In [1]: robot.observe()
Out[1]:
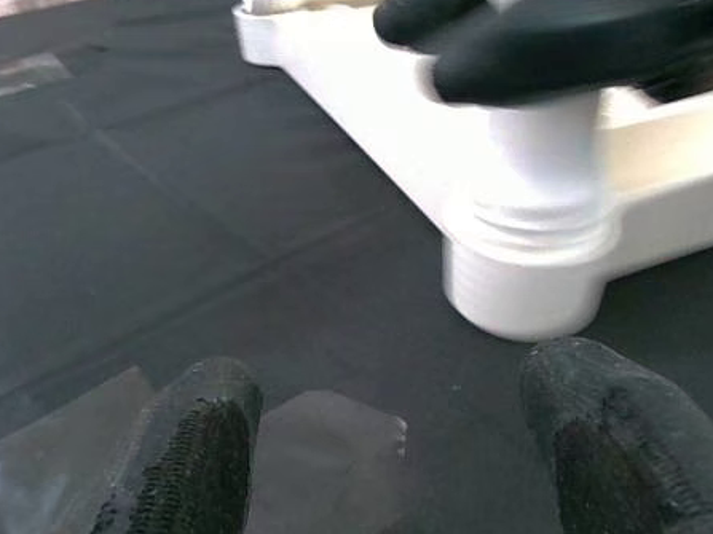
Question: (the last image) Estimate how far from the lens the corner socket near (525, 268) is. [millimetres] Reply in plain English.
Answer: Estimated at 220 millimeters.

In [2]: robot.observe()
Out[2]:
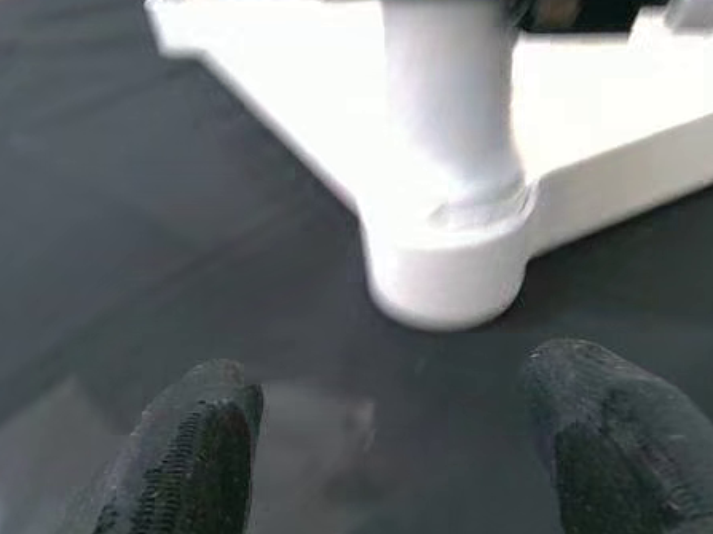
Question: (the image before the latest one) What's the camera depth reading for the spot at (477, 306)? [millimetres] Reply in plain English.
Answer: 238 millimeters from the camera.

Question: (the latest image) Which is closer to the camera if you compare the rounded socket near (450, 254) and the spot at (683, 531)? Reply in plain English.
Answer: The spot at (683, 531), it seems.

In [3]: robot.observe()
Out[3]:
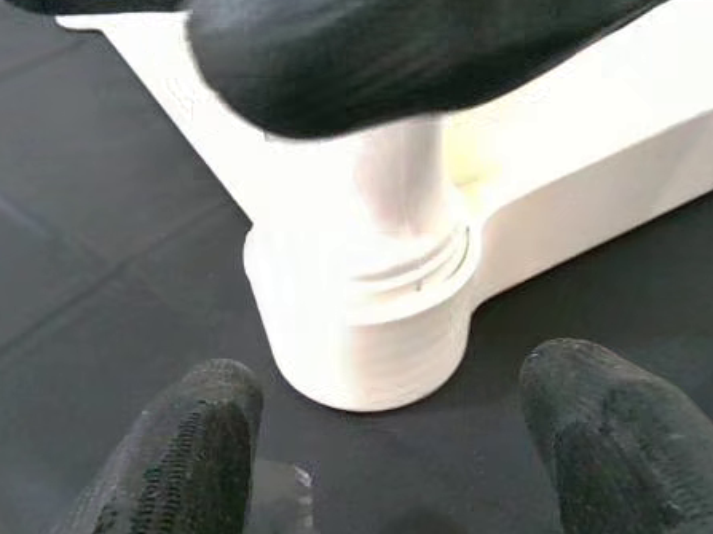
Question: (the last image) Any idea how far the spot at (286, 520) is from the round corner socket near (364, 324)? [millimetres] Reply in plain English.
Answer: 51 millimeters

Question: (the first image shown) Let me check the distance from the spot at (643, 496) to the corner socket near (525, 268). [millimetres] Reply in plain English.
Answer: Best guess: 159 millimeters.

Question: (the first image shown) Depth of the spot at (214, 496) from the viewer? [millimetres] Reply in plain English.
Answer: 73 millimeters or so.

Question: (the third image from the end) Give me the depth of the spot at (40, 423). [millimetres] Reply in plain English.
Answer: Roughly 208 millimeters from the viewpoint.

